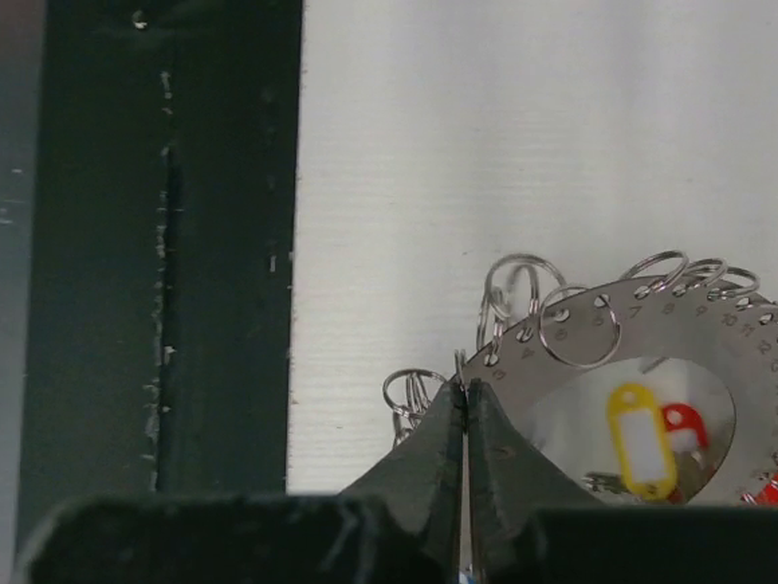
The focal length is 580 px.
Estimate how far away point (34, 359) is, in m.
0.27
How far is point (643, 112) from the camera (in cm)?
26.1
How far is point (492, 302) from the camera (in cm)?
25.8
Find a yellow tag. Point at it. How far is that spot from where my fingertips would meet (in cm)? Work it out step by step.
Where the fingertips would meet: at (467, 397), depth ≈ 14.9 cm
Yellow tag: at (635, 416), depth ≈ 25.2 cm
Ahead = object depth - fingertip depth = 25.2 - 14.9 = 10.3 cm
Right of the fingertips ≈ 7.2 cm
Down from the fingertips ≈ 2.1 cm
Total distance = √(ahead² + right² + down²) = √(10.3² + 7.2² + 2.1²) = 12.7 cm
